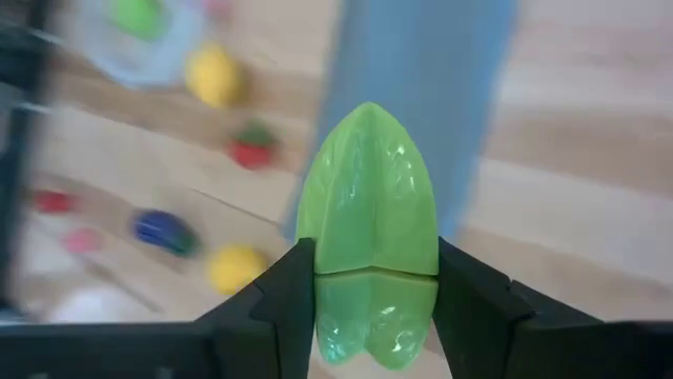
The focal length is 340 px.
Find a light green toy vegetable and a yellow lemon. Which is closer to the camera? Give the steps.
Light green toy vegetable: pixel (368, 217), depth: about 9.4 cm
Yellow lemon: pixel (237, 266), depth: about 26.6 cm
Compare the depths: 9.4 < 26.6
Answer: light green toy vegetable
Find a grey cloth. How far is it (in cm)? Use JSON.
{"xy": [416, 58], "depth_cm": 22.2}
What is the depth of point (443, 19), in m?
0.213
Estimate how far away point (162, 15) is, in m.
0.363
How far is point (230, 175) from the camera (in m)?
0.323
